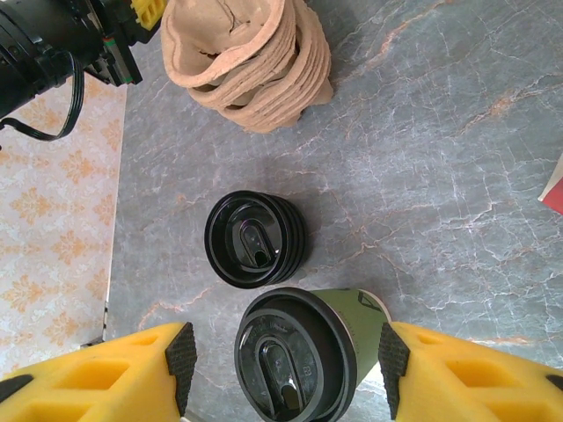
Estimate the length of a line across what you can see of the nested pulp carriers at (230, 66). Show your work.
Real span ≈ 13.4 cm
Endpoints: (164, 66), (330, 66)
Apparent span = 330 - 164 = 166 px
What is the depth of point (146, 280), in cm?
50.9
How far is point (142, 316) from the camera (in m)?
0.512
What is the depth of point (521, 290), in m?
0.237
